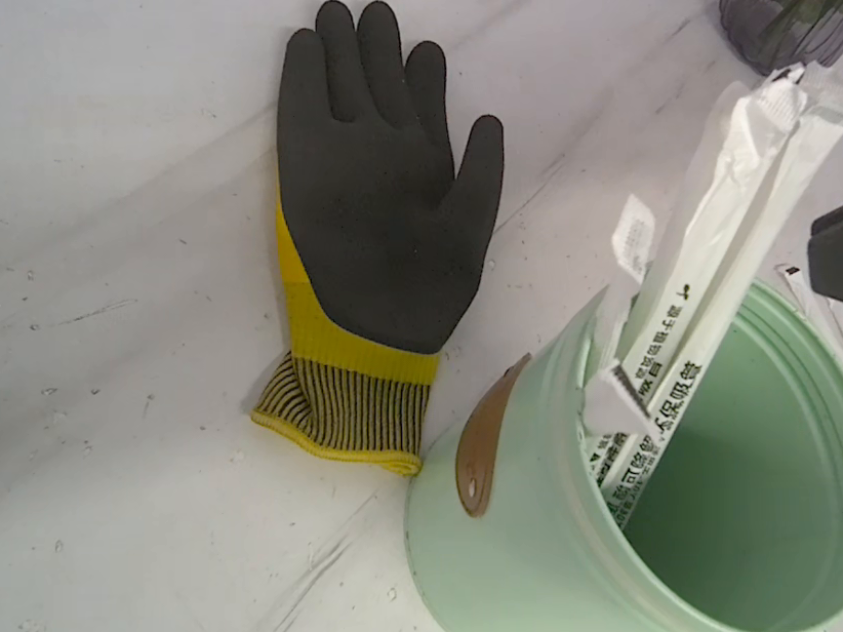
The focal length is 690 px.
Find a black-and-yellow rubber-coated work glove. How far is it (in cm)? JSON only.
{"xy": [384, 224], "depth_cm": 34.0}
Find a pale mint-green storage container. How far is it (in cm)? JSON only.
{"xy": [746, 553], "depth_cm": 23.7}
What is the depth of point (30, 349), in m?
0.274
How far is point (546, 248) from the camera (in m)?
0.394
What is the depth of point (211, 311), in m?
0.308
